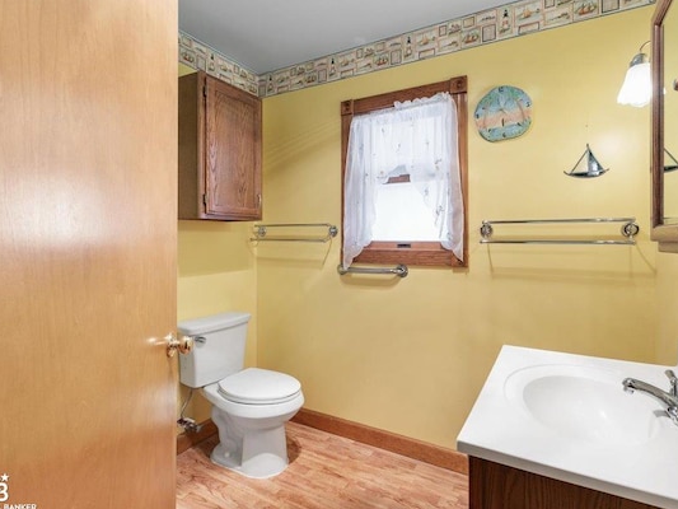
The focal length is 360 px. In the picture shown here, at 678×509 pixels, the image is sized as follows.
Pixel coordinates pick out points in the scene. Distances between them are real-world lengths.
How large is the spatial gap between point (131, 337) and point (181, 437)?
5.12 ft

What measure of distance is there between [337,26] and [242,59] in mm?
761

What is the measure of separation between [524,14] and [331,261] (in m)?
1.70

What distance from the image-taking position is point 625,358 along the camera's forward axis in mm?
1538

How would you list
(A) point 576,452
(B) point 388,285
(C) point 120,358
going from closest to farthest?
(A) point 576,452 < (C) point 120,358 < (B) point 388,285

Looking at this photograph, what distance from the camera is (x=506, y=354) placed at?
132 cm

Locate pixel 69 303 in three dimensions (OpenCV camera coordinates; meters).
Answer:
(-0.59, 0.11, 0.82)

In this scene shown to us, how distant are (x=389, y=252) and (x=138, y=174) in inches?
57.0

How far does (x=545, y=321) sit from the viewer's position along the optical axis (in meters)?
1.71

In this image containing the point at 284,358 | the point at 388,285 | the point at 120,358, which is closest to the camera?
the point at 120,358

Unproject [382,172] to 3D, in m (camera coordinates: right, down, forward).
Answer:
(0.27, -0.49, 2.13)

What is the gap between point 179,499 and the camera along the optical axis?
1.79 metres

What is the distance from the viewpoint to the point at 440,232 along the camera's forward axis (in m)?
1.95

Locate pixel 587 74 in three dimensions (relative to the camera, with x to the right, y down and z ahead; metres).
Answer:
(1.16, -0.84, 1.60)

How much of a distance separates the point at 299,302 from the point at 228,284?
0.49 m

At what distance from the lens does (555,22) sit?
1.67 meters

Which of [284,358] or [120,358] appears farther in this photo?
[284,358]

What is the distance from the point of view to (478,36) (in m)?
1.85

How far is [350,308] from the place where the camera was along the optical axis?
2.28 meters

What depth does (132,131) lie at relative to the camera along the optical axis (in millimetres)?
943

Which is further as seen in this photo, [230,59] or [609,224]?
[230,59]

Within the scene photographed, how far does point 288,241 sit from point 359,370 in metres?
1.00

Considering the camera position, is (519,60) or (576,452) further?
(519,60)
